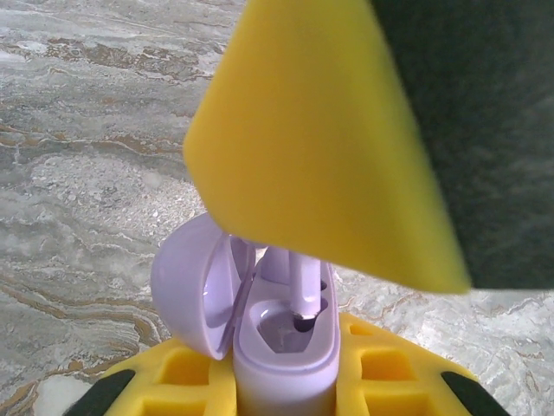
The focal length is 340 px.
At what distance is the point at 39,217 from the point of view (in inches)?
6.98

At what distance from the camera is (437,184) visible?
0.028 m

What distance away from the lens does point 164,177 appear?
0.227 m

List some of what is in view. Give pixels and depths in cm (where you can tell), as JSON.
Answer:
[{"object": "purple earbud", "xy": [305, 290], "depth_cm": 7.0}, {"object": "open purple charging case", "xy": [279, 351]}]

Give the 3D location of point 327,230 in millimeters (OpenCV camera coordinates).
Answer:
(5, 2, 36)

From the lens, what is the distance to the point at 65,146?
0.208 meters

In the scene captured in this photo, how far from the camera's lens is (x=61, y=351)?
14.9cm

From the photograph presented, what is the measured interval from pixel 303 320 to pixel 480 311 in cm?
28.7

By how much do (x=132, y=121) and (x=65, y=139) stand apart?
4.7 cm

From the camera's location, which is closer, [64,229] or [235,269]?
[235,269]

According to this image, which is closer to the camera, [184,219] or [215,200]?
[215,200]

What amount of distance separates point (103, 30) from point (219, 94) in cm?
31.5

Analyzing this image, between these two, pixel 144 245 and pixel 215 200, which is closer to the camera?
pixel 215 200

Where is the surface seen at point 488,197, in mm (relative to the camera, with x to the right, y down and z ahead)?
(17, -1, 28)

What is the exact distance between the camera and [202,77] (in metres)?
0.308

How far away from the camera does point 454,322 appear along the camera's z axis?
0.271 metres

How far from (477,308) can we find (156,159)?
0.291m

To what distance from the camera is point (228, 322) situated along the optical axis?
0.068 metres
